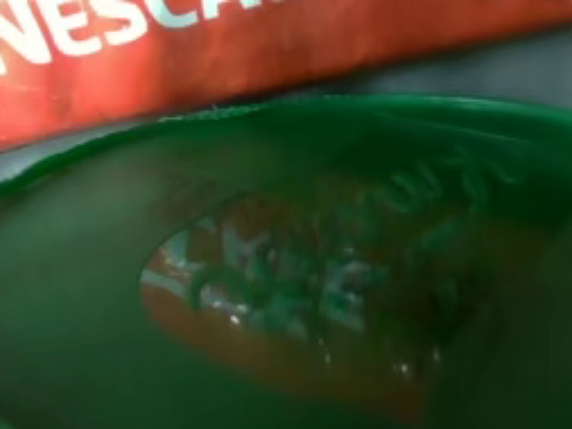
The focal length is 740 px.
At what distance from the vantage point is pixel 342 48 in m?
0.08

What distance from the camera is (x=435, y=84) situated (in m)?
0.09

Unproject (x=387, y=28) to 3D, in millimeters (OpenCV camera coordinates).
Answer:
(11, -20, 77)

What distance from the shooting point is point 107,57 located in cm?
8.6

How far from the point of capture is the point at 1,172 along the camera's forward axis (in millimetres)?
105

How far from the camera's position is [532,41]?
0.271ft

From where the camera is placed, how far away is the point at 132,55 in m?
0.09

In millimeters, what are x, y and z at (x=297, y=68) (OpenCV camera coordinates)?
(1, -16, 82)

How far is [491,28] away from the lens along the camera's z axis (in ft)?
0.25

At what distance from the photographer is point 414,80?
0.288 ft

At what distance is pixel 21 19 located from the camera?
0.09 meters

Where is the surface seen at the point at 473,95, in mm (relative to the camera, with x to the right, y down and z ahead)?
(23, -15, 88)
